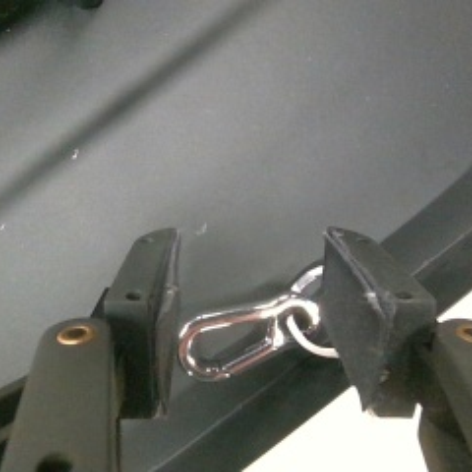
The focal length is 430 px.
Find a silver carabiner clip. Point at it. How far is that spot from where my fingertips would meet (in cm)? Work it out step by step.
Where the fingertips would meet: at (247, 264), depth ≈ 11.4 cm
Silver carabiner clip: at (288, 305), depth ≈ 14.1 cm
Ahead = object depth − fingertip depth = 14.1 − 11.4 = 2.7 cm
Right of the fingertips ≈ 1.6 cm
Down from the fingertips ≈ 1.6 cm
Distance = √(ahead² + right² + down²) = √(2.7² + 1.6² + 1.6²) = 3.5 cm
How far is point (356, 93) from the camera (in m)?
0.147
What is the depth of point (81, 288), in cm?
14.0
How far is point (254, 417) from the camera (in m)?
0.139
